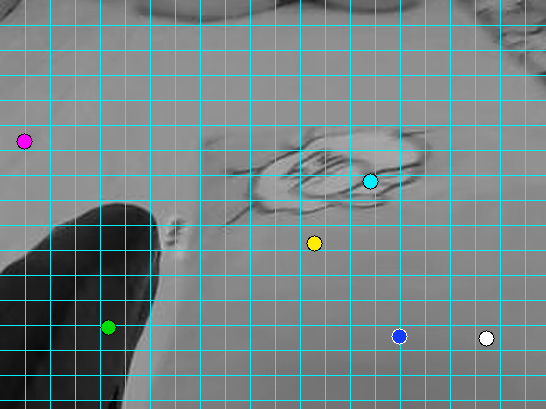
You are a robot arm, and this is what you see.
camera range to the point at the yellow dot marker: 296 mm.
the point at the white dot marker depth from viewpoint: 246 mm.
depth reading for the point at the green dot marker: 84 mm.
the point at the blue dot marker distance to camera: 252 mm.
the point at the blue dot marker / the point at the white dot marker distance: 31 mm.
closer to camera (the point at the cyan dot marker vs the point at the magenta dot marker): The point at the cyan dot marker.
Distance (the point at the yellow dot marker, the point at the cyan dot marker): 47 mm.
